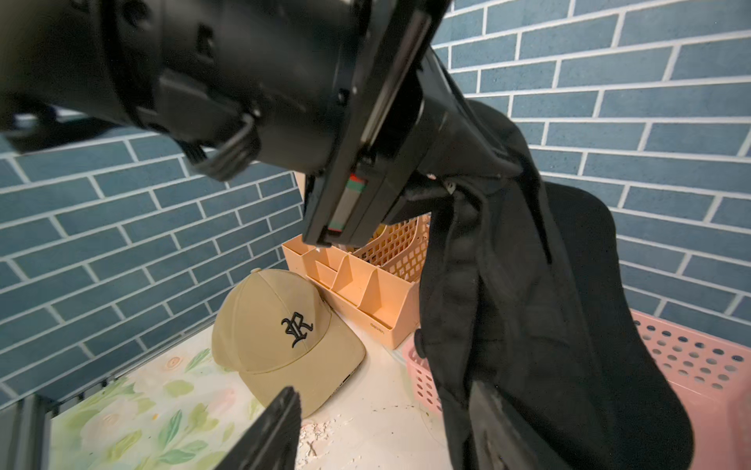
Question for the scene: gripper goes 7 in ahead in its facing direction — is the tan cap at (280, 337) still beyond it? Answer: Yes.
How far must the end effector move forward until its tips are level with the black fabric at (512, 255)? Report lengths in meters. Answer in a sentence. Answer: The forward distance from the fingertips along the approach axis to the black fabric at (512, 255) is 0.035 m.
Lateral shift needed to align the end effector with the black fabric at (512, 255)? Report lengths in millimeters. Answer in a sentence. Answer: The horizontal offset in the image from the tool tip to the black fabric at (512, 255) is 55 mm right.
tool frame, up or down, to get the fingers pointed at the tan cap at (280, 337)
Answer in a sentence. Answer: In the gripper frame, pointing straight at the tan cap at (280, 337) requires the gripper to move down.
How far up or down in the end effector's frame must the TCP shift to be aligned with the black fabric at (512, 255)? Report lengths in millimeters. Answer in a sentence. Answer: The TCP, moving up or down in the end effector's frame to center on the black fabric at (512, 255), needs to go 34 mm up.
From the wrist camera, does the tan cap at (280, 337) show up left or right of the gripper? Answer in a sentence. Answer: The lateral correction needed for the tan cap at (280, 337) is to the left.
